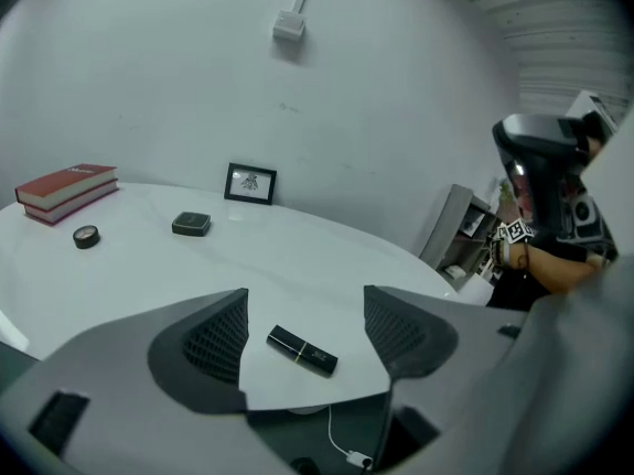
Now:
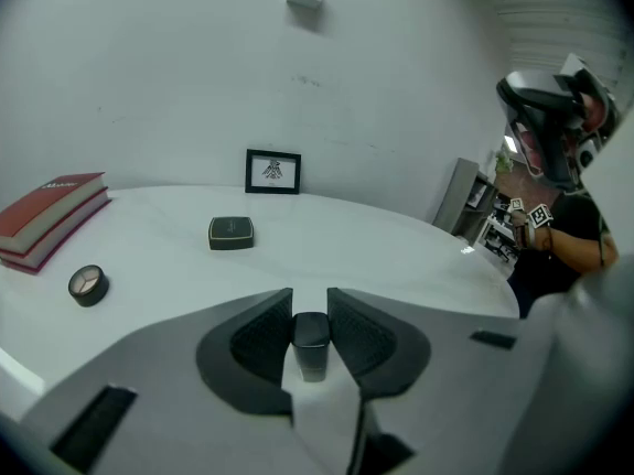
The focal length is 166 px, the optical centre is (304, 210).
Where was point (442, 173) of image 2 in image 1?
[433, 198]
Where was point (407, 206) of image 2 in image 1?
[390, 229]
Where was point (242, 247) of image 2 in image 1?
[196, 235]
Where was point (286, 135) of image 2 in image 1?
[264, 152]
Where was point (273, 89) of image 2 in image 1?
[256, 113]
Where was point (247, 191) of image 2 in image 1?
[226, 197]
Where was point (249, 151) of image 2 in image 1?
[231, 164]
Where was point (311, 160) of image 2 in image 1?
[286, 176]
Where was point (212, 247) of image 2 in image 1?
[173, 231]
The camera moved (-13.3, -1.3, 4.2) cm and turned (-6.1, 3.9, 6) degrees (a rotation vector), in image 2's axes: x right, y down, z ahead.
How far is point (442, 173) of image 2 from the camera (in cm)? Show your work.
Same point in image 1: (433, 198)
Lens distortion: too large to triangulate
Depth ≈ 73.9 cm
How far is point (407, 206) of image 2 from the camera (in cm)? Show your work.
Same point in image 1: (390, 229)
Lens distortion: too large to triangulate
Depth ≈ 73.7 cm
